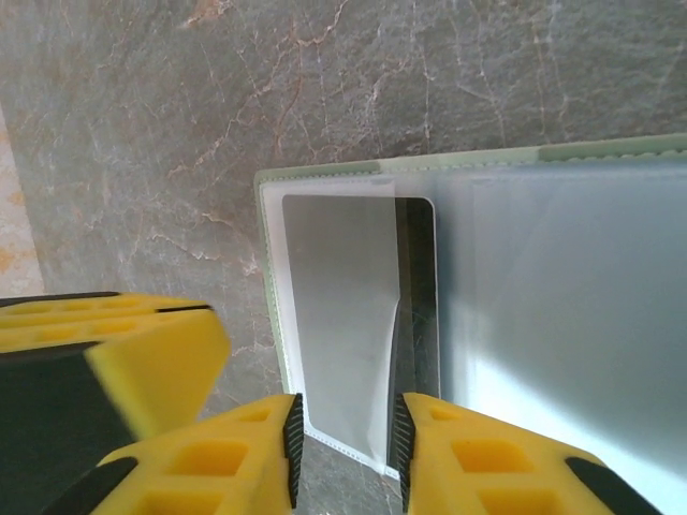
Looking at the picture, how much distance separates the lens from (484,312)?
10.9 cm

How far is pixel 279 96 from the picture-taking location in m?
0.142

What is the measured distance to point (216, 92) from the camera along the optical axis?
166 mm

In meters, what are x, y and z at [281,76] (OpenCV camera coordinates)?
(-0.022, -0.059, 0.139)

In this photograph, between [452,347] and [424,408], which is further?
[452,347]

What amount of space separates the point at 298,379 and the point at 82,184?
0.235 meters

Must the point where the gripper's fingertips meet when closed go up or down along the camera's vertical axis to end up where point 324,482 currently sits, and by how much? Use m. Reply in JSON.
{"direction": "down", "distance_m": 0.064}

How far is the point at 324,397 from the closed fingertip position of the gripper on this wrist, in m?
0.073

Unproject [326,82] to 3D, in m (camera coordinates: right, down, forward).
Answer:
(-0.006, -0.052, 0.127)

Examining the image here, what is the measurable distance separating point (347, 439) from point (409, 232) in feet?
0.288

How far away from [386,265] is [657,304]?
0.067 metres

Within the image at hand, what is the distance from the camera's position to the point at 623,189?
3.26 inches

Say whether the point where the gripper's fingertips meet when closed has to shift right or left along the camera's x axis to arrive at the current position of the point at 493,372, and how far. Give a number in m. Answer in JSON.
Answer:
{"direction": "right", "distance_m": 0.038}

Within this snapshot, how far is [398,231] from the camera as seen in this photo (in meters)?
0.121

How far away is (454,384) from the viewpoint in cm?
11.9

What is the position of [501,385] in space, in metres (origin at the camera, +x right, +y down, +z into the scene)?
(0.041, 0.035, 0.110)

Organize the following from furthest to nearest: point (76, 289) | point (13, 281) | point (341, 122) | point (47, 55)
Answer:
point (13, 281), point (76, 289), point (47, 55), point (341, 122)

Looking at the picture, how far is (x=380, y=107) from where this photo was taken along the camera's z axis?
0.381ft

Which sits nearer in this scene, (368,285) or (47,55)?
(368,285)

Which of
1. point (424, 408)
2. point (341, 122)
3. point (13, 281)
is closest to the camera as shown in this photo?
point (424, 408)

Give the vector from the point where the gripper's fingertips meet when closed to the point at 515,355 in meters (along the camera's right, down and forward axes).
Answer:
(0.042, -0.009, 0.013)

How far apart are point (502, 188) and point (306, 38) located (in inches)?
3.02

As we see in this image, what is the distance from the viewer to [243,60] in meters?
0.150

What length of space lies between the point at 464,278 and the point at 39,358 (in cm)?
9.8

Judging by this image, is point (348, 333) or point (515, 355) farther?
point (348, 333)

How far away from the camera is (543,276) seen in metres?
0.097

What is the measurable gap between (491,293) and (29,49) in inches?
14.73
